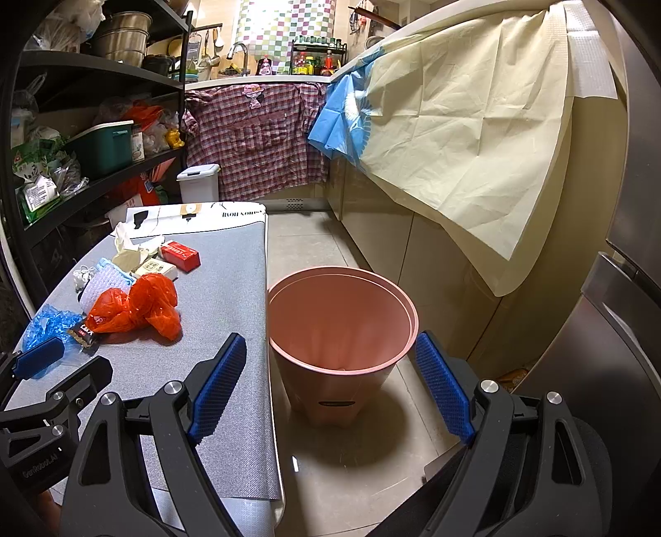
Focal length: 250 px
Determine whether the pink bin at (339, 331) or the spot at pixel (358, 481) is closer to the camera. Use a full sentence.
From the camera's viewpoint, the closer of the pink bin at (339, 331) and the spot at pixel (358, 481) is the spot at pixel (358, 481).
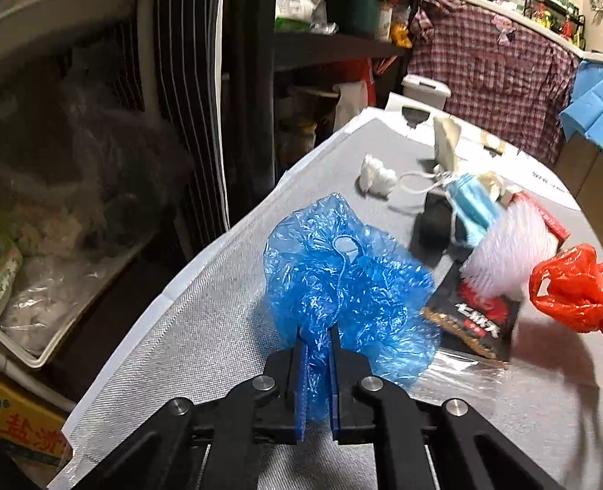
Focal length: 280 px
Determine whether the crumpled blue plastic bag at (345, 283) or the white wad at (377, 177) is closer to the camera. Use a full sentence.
From the camera's viewpoint, the closer of the crumpled blue plastic bag at (345, 283) and the white wad at (377, 177) is the crumpled blue plastic bag.
